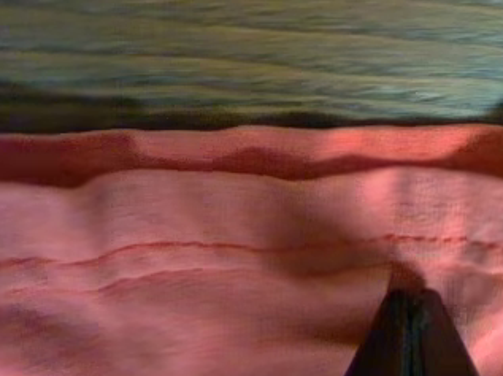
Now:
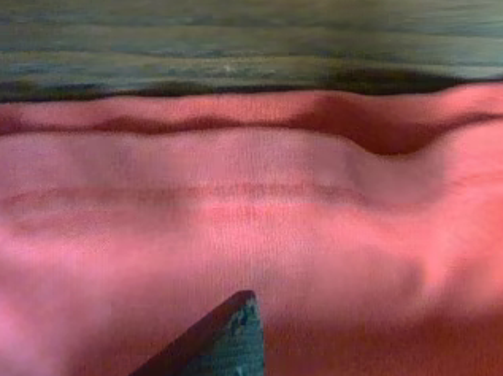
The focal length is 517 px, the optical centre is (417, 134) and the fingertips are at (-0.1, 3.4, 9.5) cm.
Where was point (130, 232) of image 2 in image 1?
[244, 297]
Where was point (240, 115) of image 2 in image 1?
[393, 152]
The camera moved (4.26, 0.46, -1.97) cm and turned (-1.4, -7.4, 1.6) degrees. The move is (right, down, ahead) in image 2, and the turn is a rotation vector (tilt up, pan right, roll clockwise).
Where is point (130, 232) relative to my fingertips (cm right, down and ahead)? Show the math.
Same point in image 1: (244, 297)
Lens distortion: small
With the camera's turn undone = (244, 297) rotated by (1.4, 7.4, -1.6) degrees = (321, 282)
Disparity in x = 321 - 130 = 191 px
Pixels from centre = 321 - 417 = -96 px
Depth = (focal length * move right - pixels from centre * move ahead) / disparity = (517 * 4.26 - (-96) * (-1.97)) / 191 = (2202.42 - 189.12) / 191 = 2013.3 / 191 = 10.5 cm
Right of the camera = (x - centre x) * depth / focal length = (130 - 417) * 10.5 / 517 = -5.8 cm
Down from the camera = (y - centre y) * depth / focal length = (232 - 134) * 10.5 / 517 = 2.0 cm
From the fingertips = (right, down, depth) - fingertips = (-5.8, 2.0, 10.5) - (-0.1, 3.4, 9.5) = (-5.7, -1.4, 1.0) cm
Between the fingers? no
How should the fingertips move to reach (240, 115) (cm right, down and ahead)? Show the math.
Same point in image 1: (393, 152)
Lens distortion: small
With the camera's turn undone = (393, 152) rotated by (1.4, 7.4, -1.6) degrees = (460, 139)
Disparity in x = 460 - 240 = 220 px
Pixels from centre = 460 - 417 = 43 px
Depth = (focal length * move right - pixels from centre * move ahead) / disparity = (517 * 4.26 - 43 * (-1.97)) / 220 = (2202.42 - (-84.71)) / 220 = 2287.13 / 220 = 10.4 cm
Right of the camera = (x - centre x) * depth / focal length = (240 - 417) * 10.4 / 517 = -3.6 cm
Down from the camera = (y - centre y) * depth / focal length = (115 - 134) * 10.4 / 517 = -0.4 cm
From the fingertips = (right, down, depth) - fingertips = (-3.6, -0.4, 10.4) - (-0.1, 3.4, 9.5) = (-3.5, -3.8, 0.9) cm
Between the fingers? no
